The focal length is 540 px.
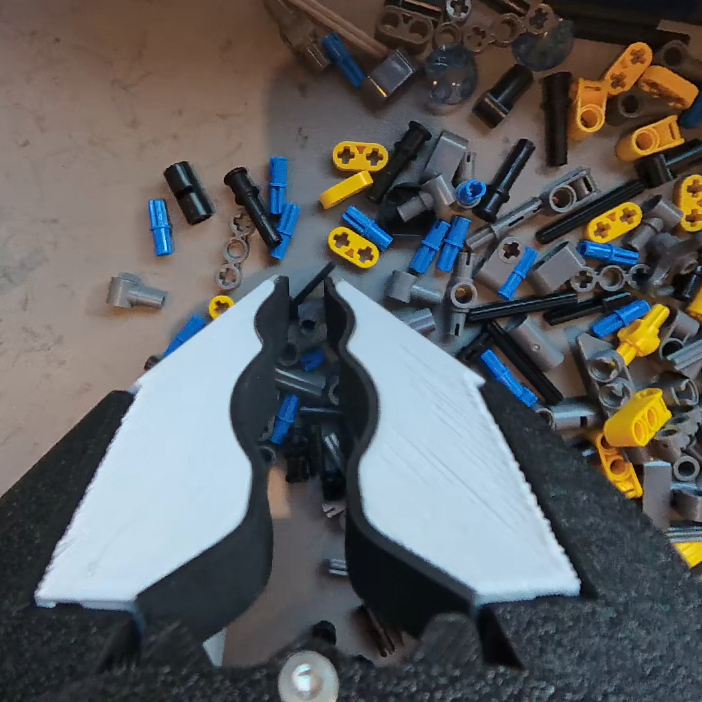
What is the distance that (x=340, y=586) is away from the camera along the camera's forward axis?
0.556ft

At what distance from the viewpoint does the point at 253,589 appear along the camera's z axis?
2.91 inches

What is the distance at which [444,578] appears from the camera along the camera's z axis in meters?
0.067

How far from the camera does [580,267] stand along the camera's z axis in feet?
0.504

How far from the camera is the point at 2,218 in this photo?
0.151m

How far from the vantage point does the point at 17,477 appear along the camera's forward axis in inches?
6.29

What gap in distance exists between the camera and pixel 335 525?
0.549 ft

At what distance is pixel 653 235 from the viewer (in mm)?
156

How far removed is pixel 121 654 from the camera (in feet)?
0.191
